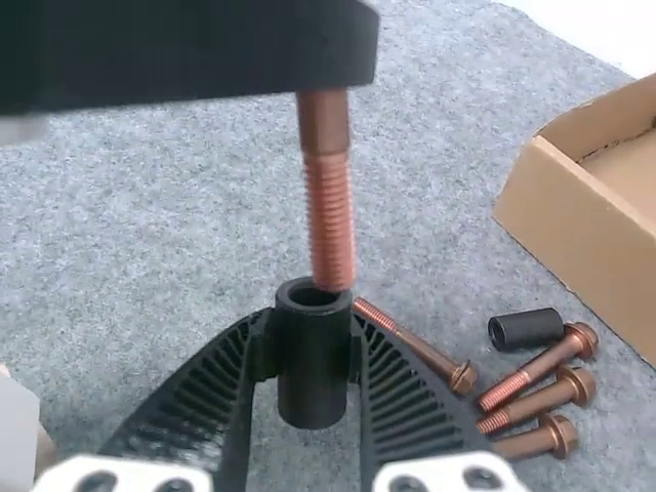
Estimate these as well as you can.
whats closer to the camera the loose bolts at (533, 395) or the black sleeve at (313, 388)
The black sleeve

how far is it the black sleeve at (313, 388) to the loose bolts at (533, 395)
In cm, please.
Approx. 14.9 cm

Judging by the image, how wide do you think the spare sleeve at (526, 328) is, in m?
Approx. 0.019 m

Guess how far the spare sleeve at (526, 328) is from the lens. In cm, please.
Approx. 24.1 cm

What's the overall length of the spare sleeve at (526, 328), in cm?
Approx. 3.8 cm

